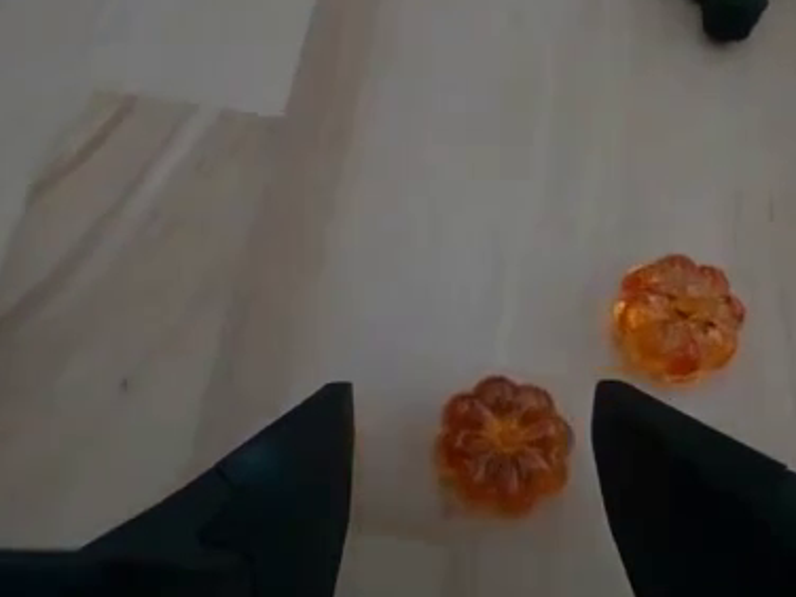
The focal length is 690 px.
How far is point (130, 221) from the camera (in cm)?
13.7
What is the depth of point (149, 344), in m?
0.128
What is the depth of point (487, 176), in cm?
14.3
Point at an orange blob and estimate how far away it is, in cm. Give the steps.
Location: (504, 445)
Opposite edges: (491, 513), (517, 383)
Apparent span = sqrt((517 - 491)^2 + (513 - 383)^2) = 133 px
Physical span: about 2.3 cm
Distance = focal length * physical span / apparent span = 690 * 2.3 / 133 = 11.9 cm
